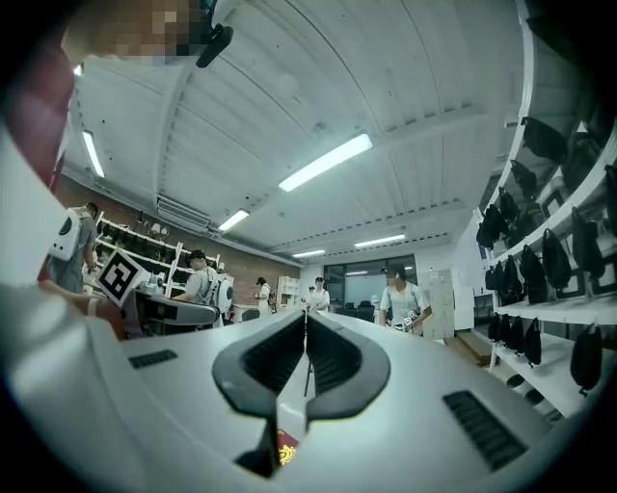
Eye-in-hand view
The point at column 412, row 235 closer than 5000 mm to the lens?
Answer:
yes
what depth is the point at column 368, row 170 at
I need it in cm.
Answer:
about 185.4 cm
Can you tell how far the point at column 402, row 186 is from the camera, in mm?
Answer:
about 2023 mm
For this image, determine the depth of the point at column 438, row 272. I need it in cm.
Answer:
about 303.2 cm
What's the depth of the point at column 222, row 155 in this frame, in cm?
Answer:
about 171.0 cm
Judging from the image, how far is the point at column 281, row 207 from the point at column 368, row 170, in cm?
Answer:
about 176.8 cm
